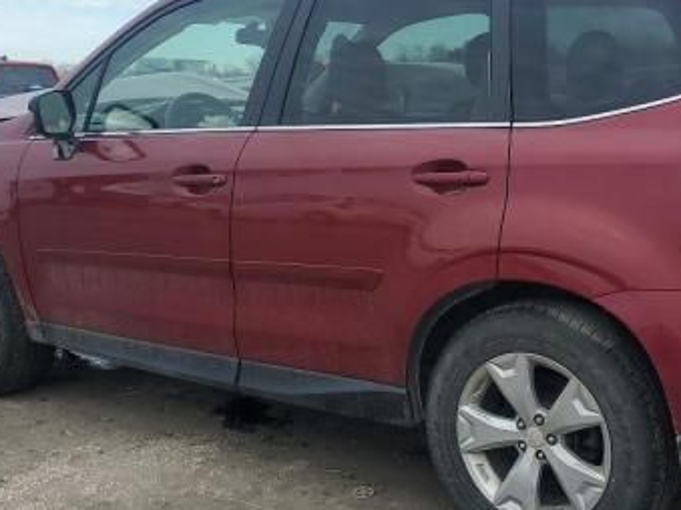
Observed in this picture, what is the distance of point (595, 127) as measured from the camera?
9.54 ft

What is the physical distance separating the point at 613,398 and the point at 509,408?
1.43 ft

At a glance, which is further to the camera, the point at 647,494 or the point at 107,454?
the point at 107,454

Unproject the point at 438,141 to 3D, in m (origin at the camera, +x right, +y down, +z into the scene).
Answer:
(0.30, -0.35, 3.20)

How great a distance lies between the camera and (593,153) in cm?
287

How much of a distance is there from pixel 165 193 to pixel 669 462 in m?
2.06

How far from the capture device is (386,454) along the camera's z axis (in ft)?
13.6

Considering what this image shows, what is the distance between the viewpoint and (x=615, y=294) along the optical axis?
2800 millimetres

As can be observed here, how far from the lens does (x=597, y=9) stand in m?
3.03

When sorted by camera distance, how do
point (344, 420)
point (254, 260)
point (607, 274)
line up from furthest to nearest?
point (344, 420) > point (254, 260) > point (607, 274)

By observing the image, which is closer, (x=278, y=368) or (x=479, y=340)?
(x=479, y=340)

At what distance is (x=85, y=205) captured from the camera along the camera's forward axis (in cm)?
431

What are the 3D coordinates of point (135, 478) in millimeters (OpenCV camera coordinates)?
(-747, 823, 4007)

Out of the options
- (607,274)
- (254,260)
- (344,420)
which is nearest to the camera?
(607,274)

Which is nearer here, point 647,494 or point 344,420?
point 647,494

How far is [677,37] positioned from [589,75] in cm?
27

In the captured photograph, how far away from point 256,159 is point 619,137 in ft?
4.42

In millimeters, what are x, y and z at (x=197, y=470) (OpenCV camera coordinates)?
(-529, 809, 4060)

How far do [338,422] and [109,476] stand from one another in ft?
3.25

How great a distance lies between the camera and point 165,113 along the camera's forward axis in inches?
163

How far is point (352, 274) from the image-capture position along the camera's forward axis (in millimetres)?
3427

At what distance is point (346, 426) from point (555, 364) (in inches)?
66.4

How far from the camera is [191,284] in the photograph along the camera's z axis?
13.0 ft
